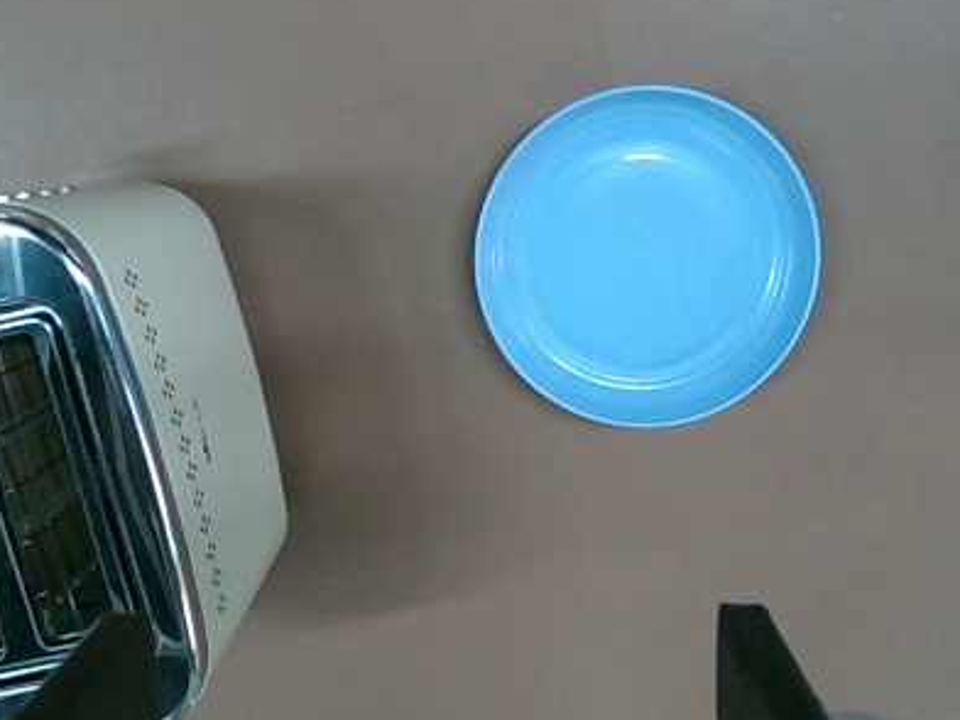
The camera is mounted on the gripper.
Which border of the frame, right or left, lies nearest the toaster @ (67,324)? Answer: left
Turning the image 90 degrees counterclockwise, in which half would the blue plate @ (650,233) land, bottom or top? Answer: top
